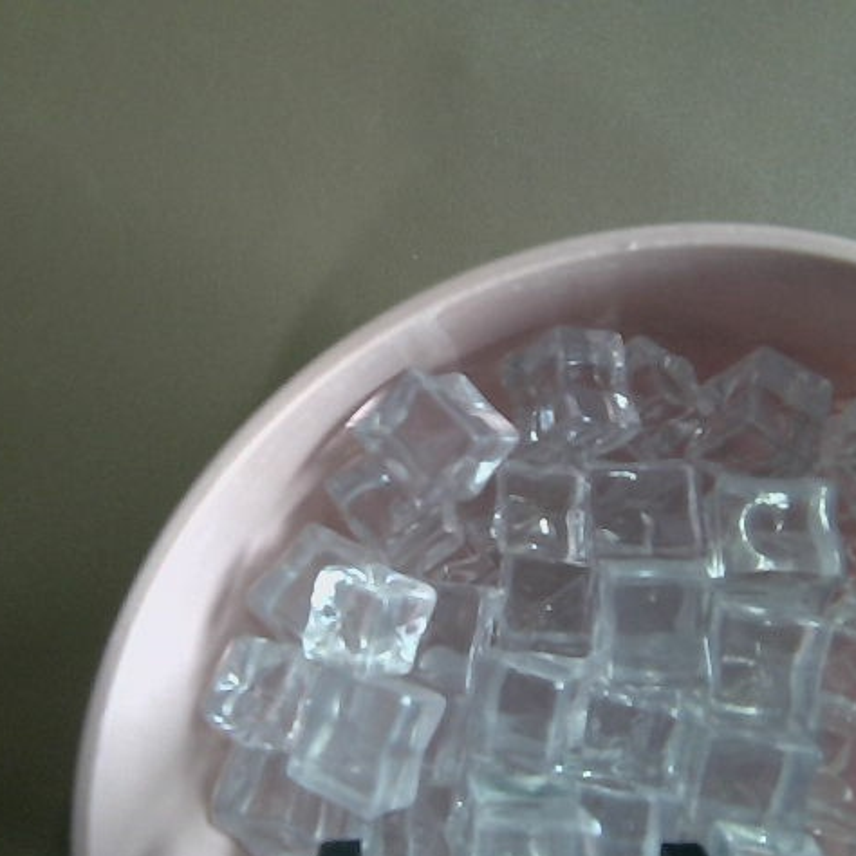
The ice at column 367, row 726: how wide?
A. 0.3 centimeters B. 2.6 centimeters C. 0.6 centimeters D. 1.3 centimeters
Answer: B. 2.6 centimeters
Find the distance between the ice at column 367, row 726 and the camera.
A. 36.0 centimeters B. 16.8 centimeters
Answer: B. 16.8 centimeters
